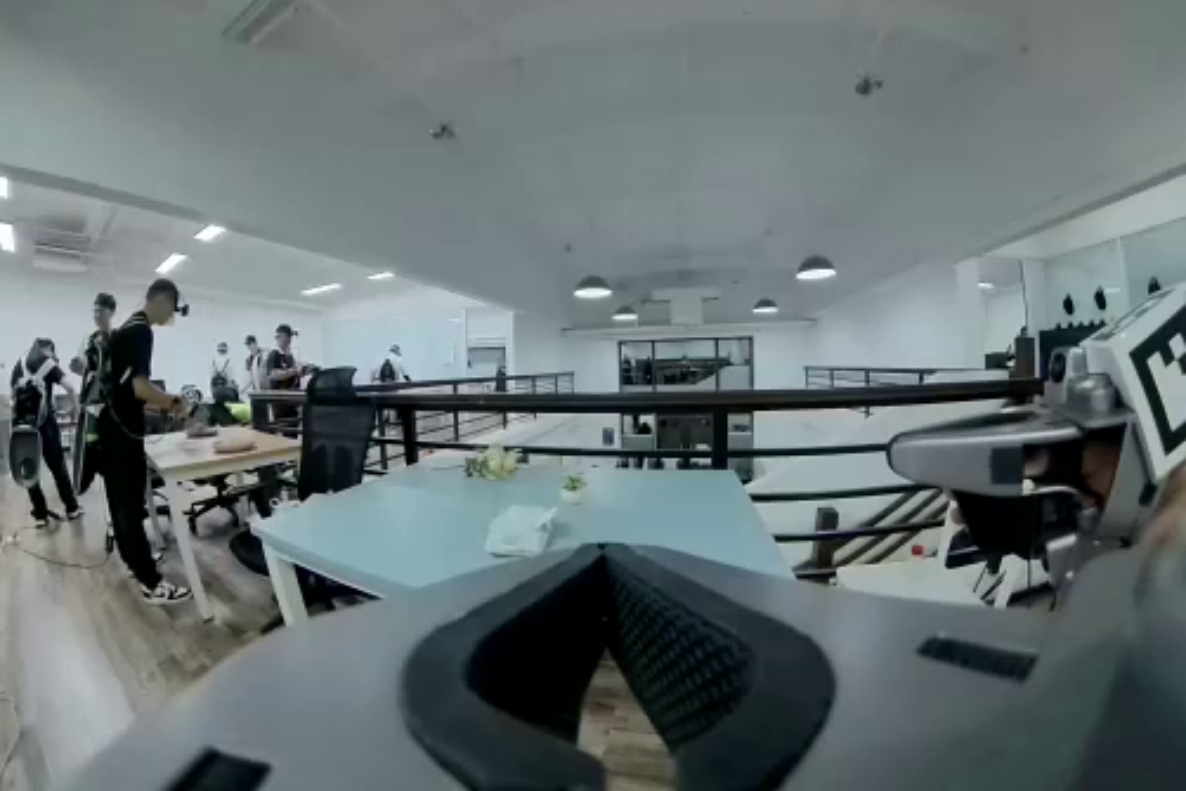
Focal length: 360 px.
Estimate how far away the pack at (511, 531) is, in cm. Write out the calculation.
Actual span ≈ 13.6 cm
Edge pixels: (487, 531), (554, 531)
Apparent span = 554 - 487 = 67 px
Distance = focal length * actual span / apparent span = 360 * 13.6 / 67 = 73.1 cm
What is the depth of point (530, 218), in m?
4.841
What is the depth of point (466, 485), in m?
1.061
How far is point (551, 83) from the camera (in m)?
2.545
